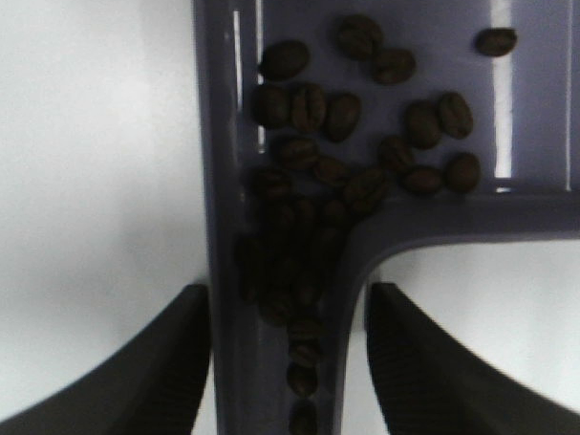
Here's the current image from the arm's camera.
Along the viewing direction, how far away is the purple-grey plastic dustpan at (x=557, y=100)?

0.11 meters

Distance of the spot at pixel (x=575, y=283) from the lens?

0.13 meters

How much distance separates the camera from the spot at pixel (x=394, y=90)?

0.11 meters

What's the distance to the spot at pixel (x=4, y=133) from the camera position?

0.11 meters

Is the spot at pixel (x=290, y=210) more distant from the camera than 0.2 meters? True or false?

false

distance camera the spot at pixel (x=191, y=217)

0.12 meters

